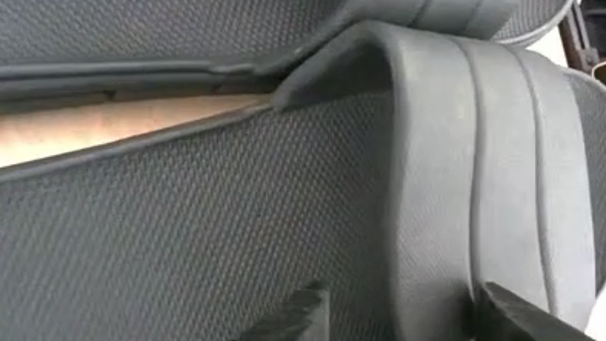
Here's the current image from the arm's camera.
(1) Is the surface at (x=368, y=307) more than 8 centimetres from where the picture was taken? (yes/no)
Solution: Yes.
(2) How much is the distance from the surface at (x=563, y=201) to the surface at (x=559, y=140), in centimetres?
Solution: 1.6 centimetres.
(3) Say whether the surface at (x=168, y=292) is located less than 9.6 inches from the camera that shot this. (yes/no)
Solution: Yes.
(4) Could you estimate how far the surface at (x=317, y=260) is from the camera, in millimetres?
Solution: 139 millimetres.
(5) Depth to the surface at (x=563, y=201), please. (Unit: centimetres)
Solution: 12.4 centimetres.
